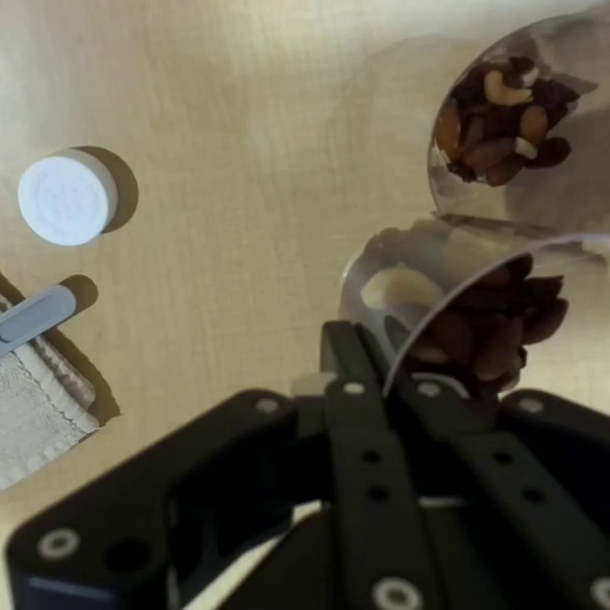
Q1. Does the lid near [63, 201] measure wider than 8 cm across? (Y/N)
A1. N.

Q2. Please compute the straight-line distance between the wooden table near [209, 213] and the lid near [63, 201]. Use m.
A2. 0.070 m.

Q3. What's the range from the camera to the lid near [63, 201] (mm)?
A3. 293 mm.

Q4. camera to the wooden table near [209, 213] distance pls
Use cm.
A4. 31.0 cm.

